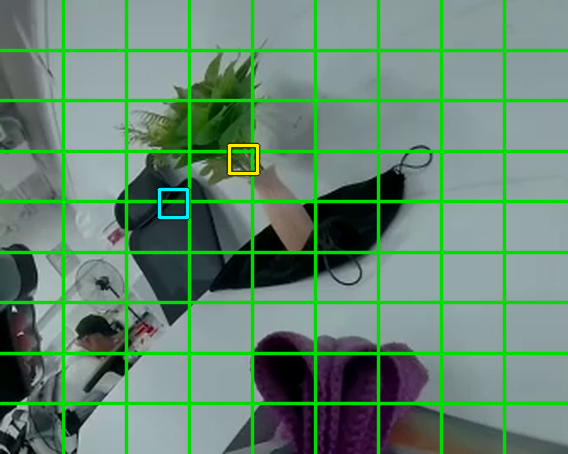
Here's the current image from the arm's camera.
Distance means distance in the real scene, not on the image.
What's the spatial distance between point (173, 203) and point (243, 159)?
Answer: That's roughly 521 mm.
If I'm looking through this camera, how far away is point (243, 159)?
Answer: Somewhere near 390 mm.
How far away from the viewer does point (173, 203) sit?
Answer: That's 827 mm.
